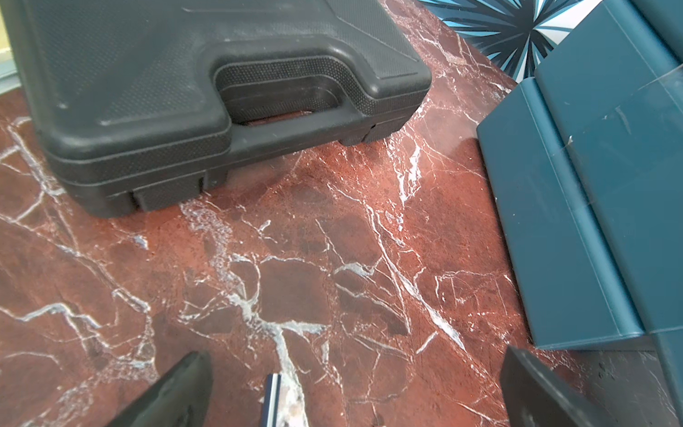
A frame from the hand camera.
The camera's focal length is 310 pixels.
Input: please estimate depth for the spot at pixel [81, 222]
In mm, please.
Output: 168 mm
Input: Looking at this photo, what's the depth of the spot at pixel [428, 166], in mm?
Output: 277 mm
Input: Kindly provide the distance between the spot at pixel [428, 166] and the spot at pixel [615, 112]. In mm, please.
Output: 135 mm
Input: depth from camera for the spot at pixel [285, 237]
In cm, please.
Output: 20.3 cm
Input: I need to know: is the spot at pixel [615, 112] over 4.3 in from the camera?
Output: Yes
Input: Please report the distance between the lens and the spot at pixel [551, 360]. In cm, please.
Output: 23.7 cm
